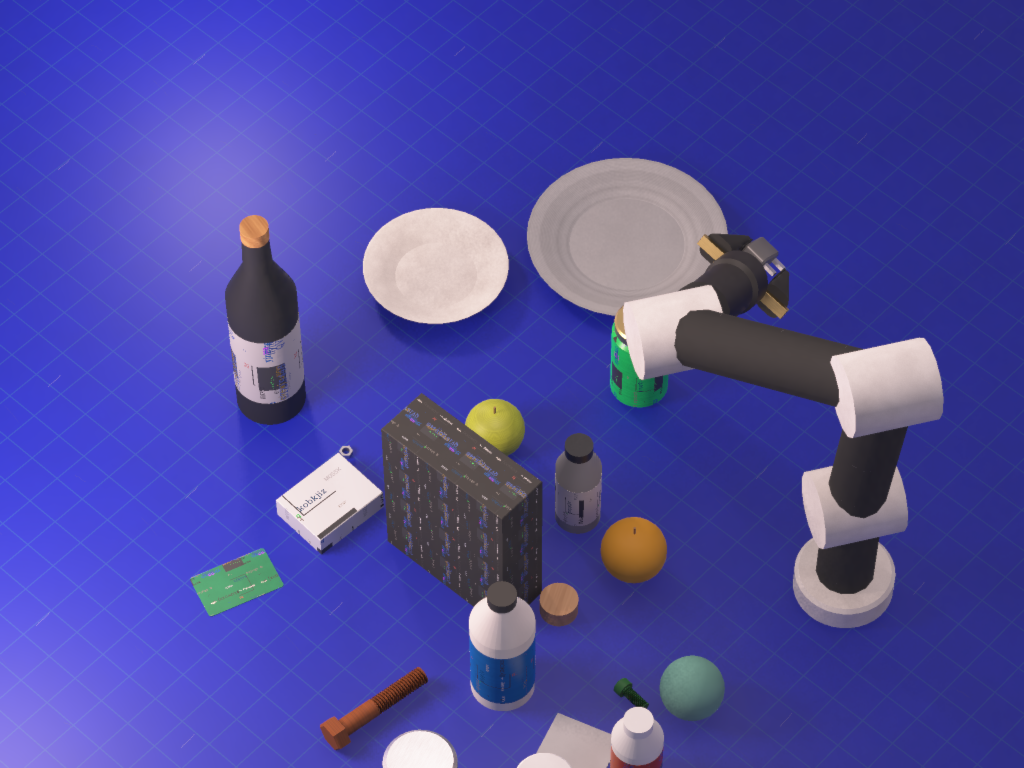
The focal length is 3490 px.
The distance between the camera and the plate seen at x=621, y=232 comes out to 3.96m.
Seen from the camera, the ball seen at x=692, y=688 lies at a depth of 3.54m.
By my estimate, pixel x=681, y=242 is 3.95m from the camera.
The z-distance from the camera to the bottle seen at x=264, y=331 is 3.67m.
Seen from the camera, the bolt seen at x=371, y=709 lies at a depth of 3.57m.
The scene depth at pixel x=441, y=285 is 3.91m.
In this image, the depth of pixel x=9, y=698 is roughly 3.61m.
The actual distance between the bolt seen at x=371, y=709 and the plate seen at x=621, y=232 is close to 0.69m.
